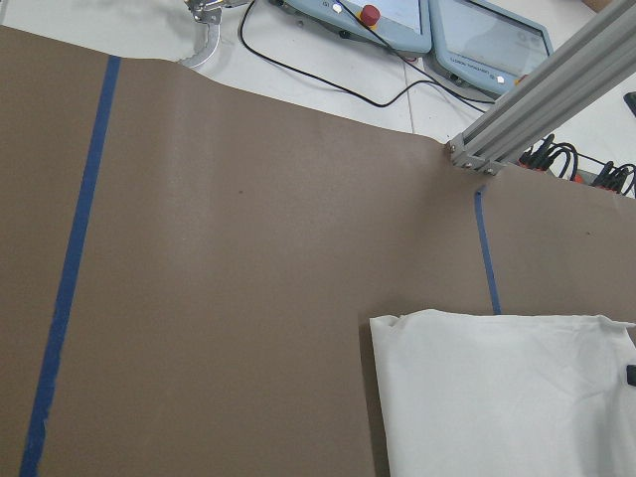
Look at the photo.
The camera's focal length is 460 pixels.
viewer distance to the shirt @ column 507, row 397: 44 centimeters
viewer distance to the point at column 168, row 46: 58 centimeters
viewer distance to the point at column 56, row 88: 38 centimeters
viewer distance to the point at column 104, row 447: 30 centimeters
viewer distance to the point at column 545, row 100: 45 centimeters
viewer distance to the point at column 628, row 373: 53 centimeters
